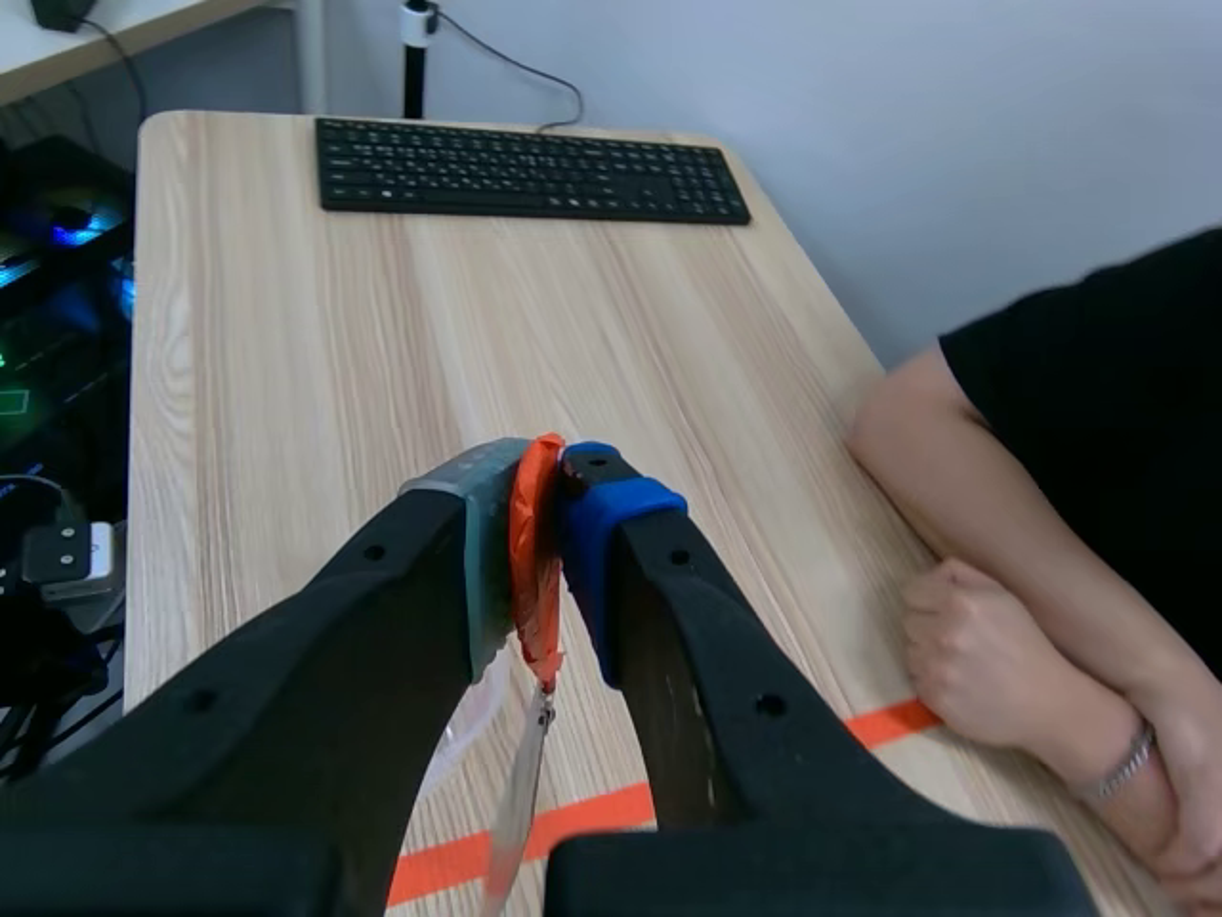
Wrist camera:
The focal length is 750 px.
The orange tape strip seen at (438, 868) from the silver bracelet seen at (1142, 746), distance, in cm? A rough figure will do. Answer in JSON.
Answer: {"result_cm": 39}
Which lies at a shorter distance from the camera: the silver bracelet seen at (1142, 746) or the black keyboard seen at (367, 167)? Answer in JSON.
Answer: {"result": "silver bracelet"}
